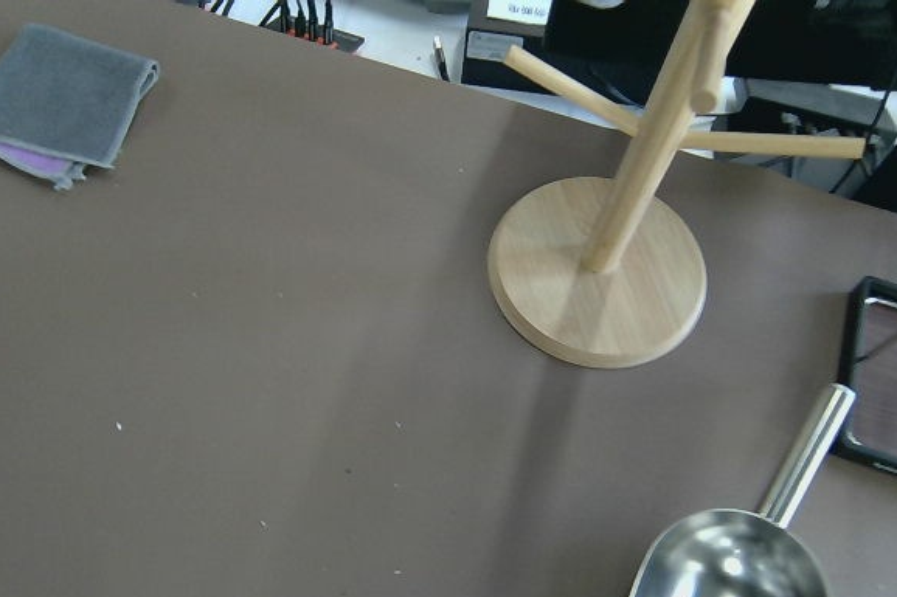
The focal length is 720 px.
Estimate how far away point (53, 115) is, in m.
0.55
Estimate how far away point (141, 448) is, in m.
0.45
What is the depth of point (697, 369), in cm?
48.1
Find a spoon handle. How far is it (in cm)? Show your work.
Pixel: (818, 433)
Opposite edges: (771, 522), (842, 387)
Size in the image = sqrt((842 - 771)^2 + (522 - 387)^2) = 153 px
Real size: about 8.9 cm
Distance = focal length * real size / size in the image = 720 * 8.9 / 153 = 41.9 cm
